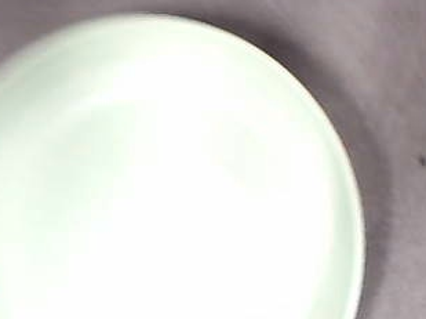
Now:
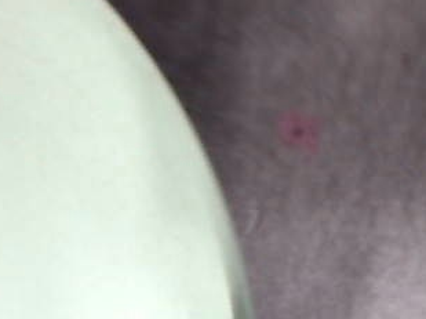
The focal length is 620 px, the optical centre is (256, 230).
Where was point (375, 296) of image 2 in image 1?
[386, 251]
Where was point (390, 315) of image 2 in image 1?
[396, 264]
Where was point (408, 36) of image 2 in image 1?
[399, 94]
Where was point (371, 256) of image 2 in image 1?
[382, 225]
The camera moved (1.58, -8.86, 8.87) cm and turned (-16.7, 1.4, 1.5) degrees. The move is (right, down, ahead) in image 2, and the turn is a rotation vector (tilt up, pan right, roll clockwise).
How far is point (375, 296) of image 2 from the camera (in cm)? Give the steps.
Same point in image 1: (386, 251)
Lens distortion: small
With the camera's turn undone = (386, 251) rotated by (16.7, -1.4, -1.5) degrees = (372, 64)
Disparity in y = 64 - 296 = -232 px
Pixels from centre = 64 - 230 = -166 px
Depth = (focal length * move down - pixels from centre * move ahead) / disparity = (620 * (-8.86) - (-166) * 8.87) / (-232) = (-5493.2 - (-1472.42)) / (-232) = -4020.78 / (-232) = 17.3 cm
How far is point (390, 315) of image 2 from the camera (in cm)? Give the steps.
Same point in image 1: (396, 264)
Lens distortion: small
With the camera's turn undone = (396, 264) rotated by (16.7, -1.4, -1.5) degrees = (382, 77)
Disparity in y = 77 - 315 = -238 px
Pixels from centre = 77 - 230 = -153 px
Depth = (focal length * move down - pixels from centre * move ahead) / disparity = (620 * (-8.86) - (-153) * 8.87) / (-238) = (-5493.2 - (-1357.11)) / (-238) = -4136.09 / (-238) = 17.4 cm
